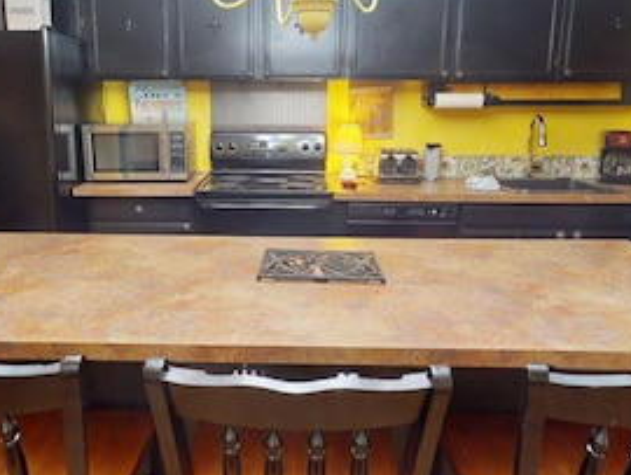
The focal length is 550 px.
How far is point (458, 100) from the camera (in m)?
3.39
